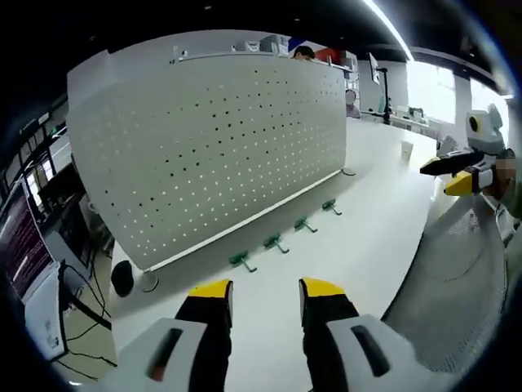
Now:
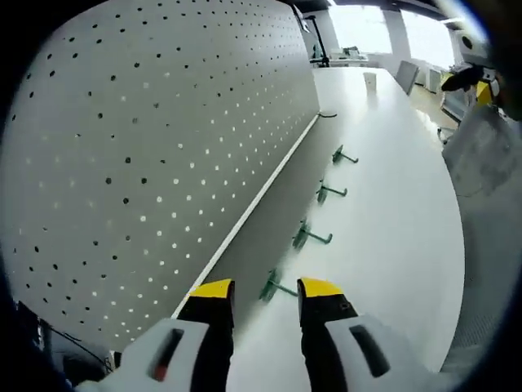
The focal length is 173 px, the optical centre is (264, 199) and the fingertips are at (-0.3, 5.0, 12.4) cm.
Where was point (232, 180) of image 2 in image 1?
[238, 200]
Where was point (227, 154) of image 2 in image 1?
[241, 183]
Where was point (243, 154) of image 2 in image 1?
[252, 187]
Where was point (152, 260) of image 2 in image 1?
[163, 225]
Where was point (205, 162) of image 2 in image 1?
[224, 183]
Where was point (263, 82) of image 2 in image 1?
[291, 129]
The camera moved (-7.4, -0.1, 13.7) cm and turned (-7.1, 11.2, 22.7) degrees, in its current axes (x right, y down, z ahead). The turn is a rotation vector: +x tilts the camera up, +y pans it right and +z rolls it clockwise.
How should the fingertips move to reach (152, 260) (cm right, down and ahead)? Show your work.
Same point in image 1: (163, 225)
Lens distortion: too large to triangulate
Depth by eye ≈ 14.7 cm
Right of the camera ≈ -11.8 cm
Down from the camera ≈ 6.4 cm
Offset = (right, down, depth) − fingertips = (-11.8, 6.4, 14.7) − (-0.3, 5.0, 12.4) = (-11.5, 1.4, 2.3) cm
Between the fingers? no
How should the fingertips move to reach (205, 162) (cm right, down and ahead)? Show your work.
Same point in image 1: (224, 183)
Lens distortion: too large to triangulate
Depth by eye ≈ 18.7 cm
Right of the camera ≈ -6.6 cm
Down from the camera ≈ -4.3 cm
Offset = (right, down, depth) − fingertips = (-6.6, -4.3, 18.7) − (-0.3, 5.0, 12.4) = (-6.3, -9.3, 6.3) cm
Between the fingers? no
